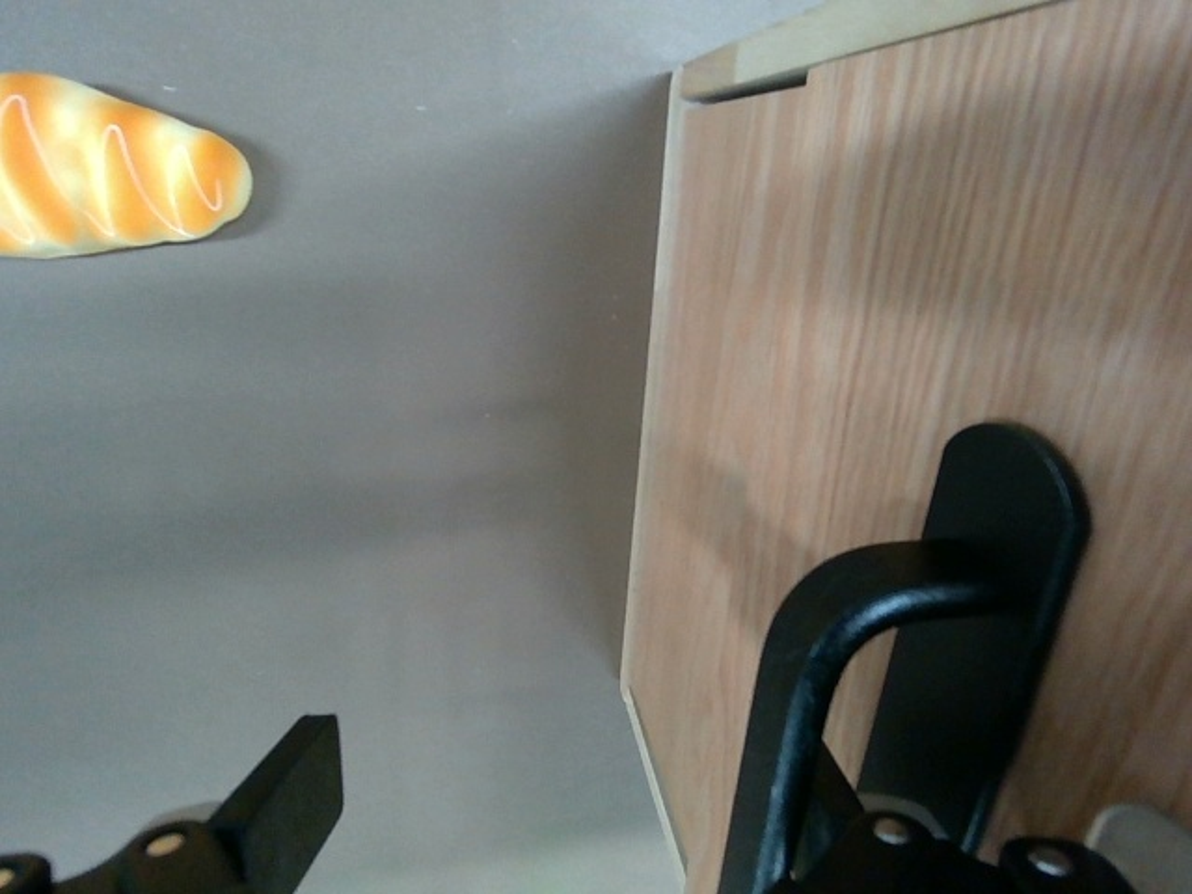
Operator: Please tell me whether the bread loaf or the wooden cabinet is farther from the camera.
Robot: bread loaf
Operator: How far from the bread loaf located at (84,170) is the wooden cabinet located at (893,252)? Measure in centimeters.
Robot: 27.9
